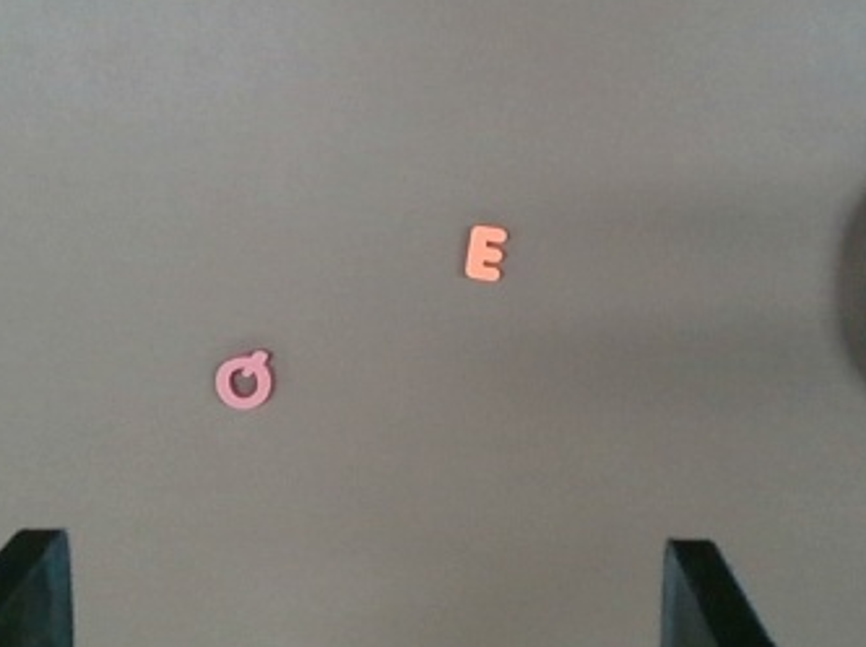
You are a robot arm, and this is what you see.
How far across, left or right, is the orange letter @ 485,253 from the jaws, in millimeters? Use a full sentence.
The side offset from the fingertips to the orange letter @ 485,253 works out to 41 millimeters to the right.
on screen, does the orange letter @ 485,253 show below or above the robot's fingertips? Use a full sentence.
In the photo, the orange letter @ 485,253 is above the robot's fingertips.
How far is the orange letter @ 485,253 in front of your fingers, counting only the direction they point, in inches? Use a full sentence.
The approach-axis offset between the TCP and the orange letter @ 485,253 is 17.0 inches.
